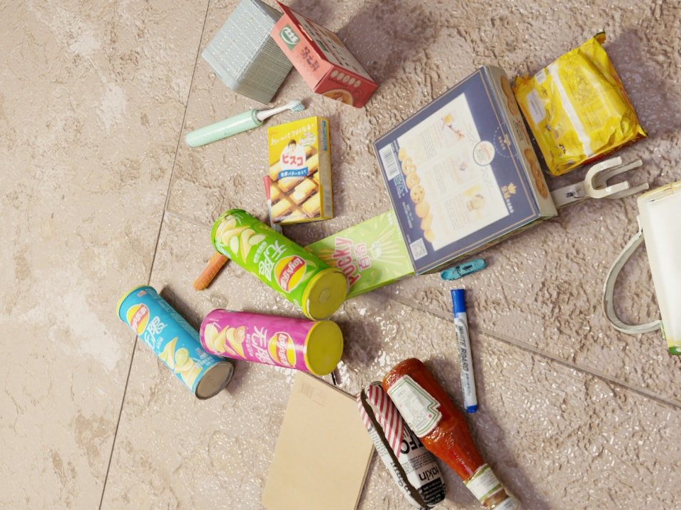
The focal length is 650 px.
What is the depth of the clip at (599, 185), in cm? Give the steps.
Opposite edges: (551, 191), (641, 165)
True size across the view ≈ 9.9 cm
Apparent size = √((641 - 551)² + (191 - 165)²) = 94 px
Depth = focal length · true size / apparent size = 650 · 9.9 / 94 = 68.5 cm
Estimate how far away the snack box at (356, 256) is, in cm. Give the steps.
Opposite edges: (306, 249), (393, 212)
True size across the view ≈ 12.3 cm
Apparent size = √((393 - 306)² + (249 - 212)²) = 95 px
Depth = focal length · true size / apparent size = 650 · 12.3 / 95 = 84.2 cm
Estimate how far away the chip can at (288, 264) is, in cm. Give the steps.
Opposite edges: (215, 221), (340, 304)
True size across the view ≈ 20.1 cm
Apparent size = √((340 - 215)² + (304 - 221)²) = 150 px
Depth = focal length · true size / apparent size = 650 · 20.1 / 150 = 87.1 cm
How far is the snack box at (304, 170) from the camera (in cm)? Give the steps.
Opposite edges: (297, 120), (302, 223)
True size across the view ≈ 14.3 cm
Apparent size = √((302 - 297)² + (223 - 120)²) = 103 px
Depth = focal length · true size / apparent size = 650 · 14.3 / 103 = 90.2 cm
